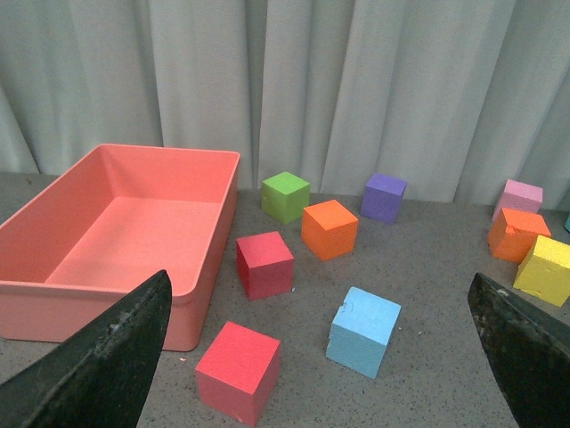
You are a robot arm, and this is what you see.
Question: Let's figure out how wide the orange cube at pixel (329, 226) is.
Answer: 3.6 inches

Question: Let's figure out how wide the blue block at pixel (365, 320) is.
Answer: 2.2 inches

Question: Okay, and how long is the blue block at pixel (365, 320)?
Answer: 3.2 inches

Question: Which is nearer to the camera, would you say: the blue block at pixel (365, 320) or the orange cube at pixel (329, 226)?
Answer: the blue block

